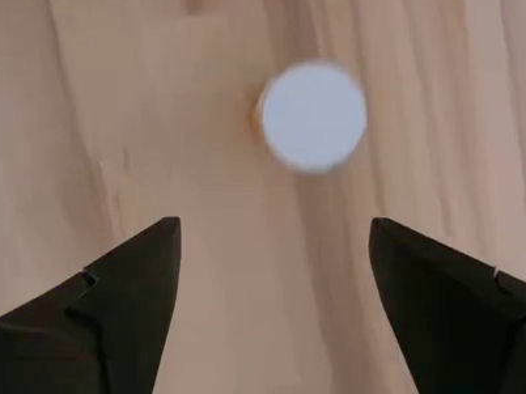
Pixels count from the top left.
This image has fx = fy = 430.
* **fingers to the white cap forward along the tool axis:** 82 mm
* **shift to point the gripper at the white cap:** right by 20 mm, then up by 9 mm
